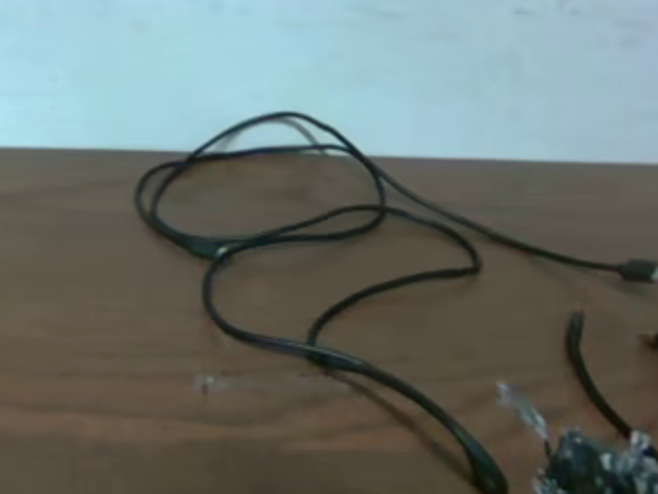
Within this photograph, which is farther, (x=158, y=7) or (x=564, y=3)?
(x=564, y=3)

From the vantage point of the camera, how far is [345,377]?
1.225 feet

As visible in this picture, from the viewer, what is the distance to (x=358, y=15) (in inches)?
22.76

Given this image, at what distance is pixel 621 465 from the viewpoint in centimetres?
8.7

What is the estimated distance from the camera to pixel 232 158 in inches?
23.75

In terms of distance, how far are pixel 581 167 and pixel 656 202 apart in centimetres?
7.6

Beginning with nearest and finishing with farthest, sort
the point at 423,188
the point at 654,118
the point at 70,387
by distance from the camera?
the point at 70,387 < the point at 423,188 < the point at 654,118

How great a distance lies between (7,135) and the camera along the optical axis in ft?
1.852

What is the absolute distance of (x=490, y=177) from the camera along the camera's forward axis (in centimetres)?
63.1

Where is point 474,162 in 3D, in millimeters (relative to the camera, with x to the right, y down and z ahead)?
(126, -76, 656)

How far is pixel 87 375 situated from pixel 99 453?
0.055 meters

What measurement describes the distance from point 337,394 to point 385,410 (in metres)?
0.025

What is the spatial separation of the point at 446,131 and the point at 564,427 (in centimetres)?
34.0

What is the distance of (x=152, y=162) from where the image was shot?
576 mm

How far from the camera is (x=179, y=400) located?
33.8cm

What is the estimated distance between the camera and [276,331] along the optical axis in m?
0.401

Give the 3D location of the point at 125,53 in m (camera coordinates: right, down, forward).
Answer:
(-0.171, -0.163, 0.553)

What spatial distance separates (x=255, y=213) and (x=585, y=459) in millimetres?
443

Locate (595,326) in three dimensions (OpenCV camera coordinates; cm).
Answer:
(15.7, 4.9, 45.2)

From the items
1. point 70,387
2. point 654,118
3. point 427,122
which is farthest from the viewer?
point 654,118

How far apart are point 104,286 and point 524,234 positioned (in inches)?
12.36

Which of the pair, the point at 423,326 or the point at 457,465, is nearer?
the point at 457,465

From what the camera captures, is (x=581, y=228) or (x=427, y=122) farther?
(x=427, y=122)
